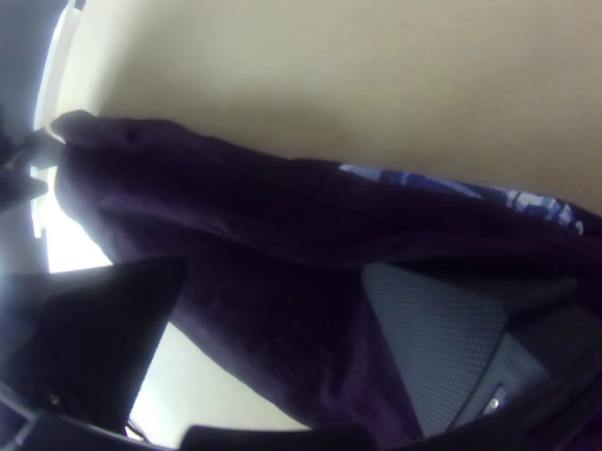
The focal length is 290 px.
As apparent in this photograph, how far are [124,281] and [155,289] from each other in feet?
0.060

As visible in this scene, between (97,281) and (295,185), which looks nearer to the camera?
(97,281)

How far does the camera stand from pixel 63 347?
0.043m

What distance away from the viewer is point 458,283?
0.062 meters

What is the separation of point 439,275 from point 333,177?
0.058 metres

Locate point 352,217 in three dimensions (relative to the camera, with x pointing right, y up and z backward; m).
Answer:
(0.020, 0.003, -0.110)

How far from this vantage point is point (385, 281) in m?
0.093

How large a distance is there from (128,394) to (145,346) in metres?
0.018

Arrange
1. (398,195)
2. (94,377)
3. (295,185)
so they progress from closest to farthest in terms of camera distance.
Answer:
(94,377) → (398,195) → (295,185)

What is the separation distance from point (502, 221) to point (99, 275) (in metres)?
0.124

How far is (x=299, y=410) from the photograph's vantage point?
0.404 feet

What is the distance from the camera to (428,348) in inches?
2.79

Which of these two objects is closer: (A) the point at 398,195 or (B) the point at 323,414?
(A) the point at 398,195

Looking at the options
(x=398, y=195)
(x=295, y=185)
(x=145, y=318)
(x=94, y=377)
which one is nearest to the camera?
(x=94, y=377)

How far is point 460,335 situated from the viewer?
0.191ft

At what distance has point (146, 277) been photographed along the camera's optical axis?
0.078 meters

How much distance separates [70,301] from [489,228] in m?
0.122

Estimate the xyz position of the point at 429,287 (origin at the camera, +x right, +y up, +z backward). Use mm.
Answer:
(34, -17, -71)

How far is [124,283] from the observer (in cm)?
6.7

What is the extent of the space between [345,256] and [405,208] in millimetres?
28

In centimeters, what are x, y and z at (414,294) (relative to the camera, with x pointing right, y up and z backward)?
(3.3, -2.1, -7.8)

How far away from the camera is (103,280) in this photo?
5.9 centimetres

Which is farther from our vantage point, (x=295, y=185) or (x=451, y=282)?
(x=295, y=185)
